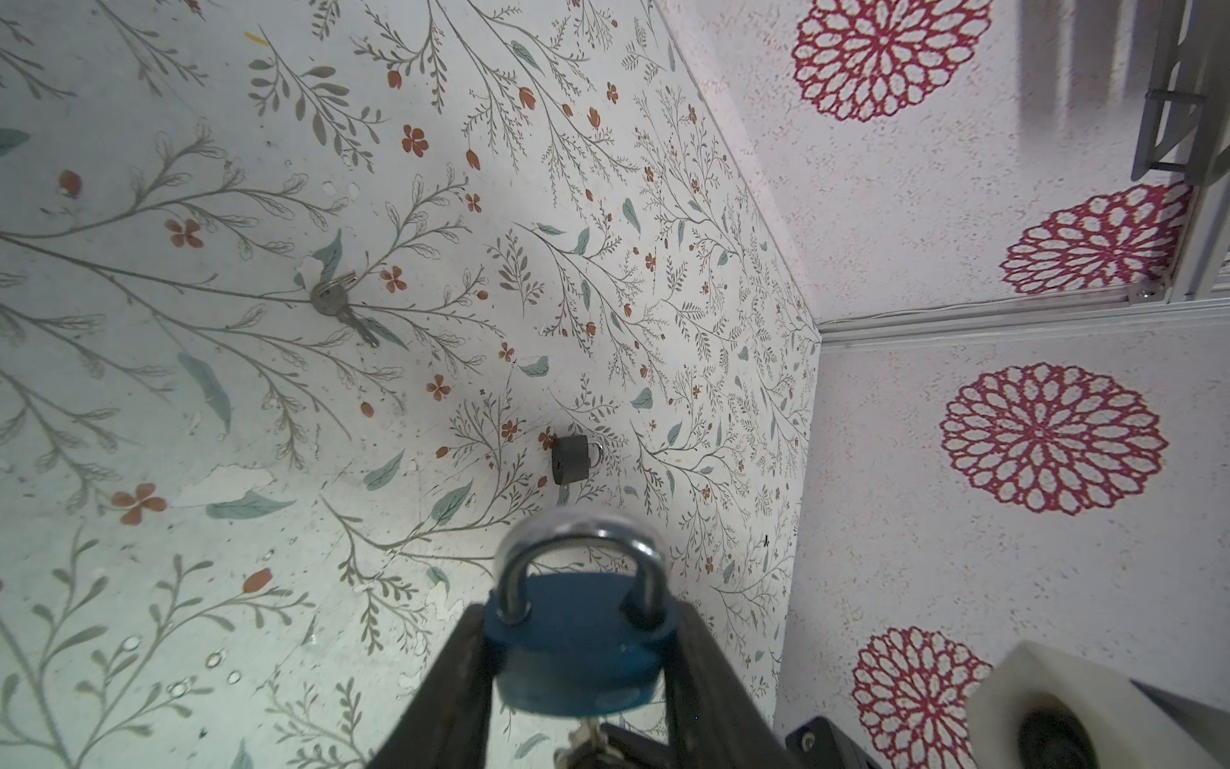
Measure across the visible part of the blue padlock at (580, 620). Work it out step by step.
Real span ≈ 4.1 cm
Edges: (570, 717), (593, 509)
Apparent span = sqrt((593 - 570)^2 + (717 - 509)^2) = 209 px
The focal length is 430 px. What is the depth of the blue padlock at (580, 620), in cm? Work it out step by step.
Depth = focal length * real span / apparent span = 430 * 4.1 / 209 = 8.4 cm
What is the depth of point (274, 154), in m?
0.205
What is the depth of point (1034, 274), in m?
0.606
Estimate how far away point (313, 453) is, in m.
0.212
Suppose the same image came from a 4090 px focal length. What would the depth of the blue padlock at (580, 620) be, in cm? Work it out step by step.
Depth = focal length * real span / apparent span = 4090 * 4.1 / 209 = 80.2 cm
